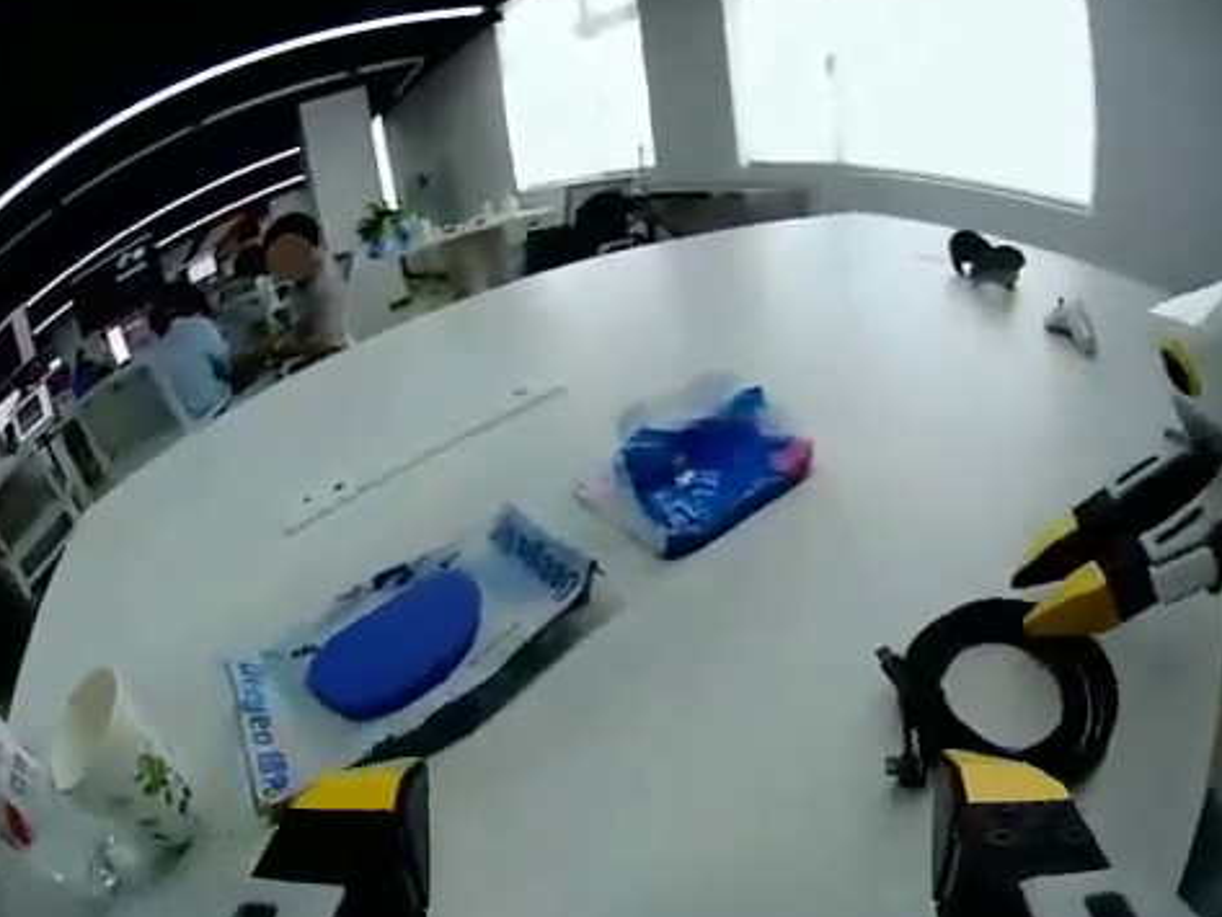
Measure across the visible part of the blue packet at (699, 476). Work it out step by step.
Real size ≈ 9.3 cm
Edge pixels: (650, 402), (733, 526)
Size in the image = √((733 - 650)² + (526 - 402)²) = 149 px
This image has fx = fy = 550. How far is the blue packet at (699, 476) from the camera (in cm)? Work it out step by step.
Depth = focal length · real size / size in the image = 550 · 9.3 / 149 = 34.3 cm
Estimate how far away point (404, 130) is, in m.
4.265
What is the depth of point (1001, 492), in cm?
31.9
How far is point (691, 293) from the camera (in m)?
0.746
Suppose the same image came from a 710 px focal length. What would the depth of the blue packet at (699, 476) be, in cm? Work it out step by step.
Depth = focal length · real size / size in the image = 710 · 9.3 / 149 = 44.3 cm
